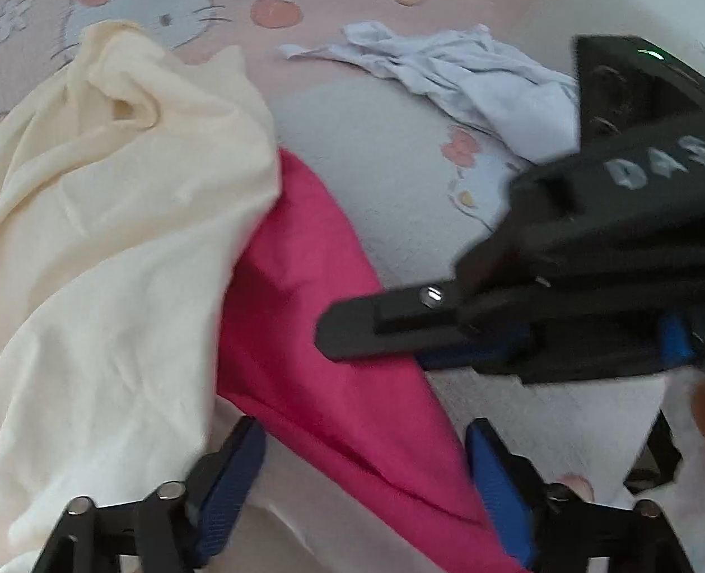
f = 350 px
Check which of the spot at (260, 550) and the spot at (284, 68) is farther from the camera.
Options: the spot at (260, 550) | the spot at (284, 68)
the spot at (284, 68)
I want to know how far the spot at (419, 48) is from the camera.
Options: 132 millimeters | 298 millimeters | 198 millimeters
298 millimeters
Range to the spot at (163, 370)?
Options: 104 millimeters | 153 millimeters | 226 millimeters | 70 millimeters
104 millimeters
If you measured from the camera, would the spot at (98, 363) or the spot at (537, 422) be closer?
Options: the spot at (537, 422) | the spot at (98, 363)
the spot at (98, 363)
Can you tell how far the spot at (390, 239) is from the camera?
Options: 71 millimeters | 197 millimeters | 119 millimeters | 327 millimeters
197 millimeters
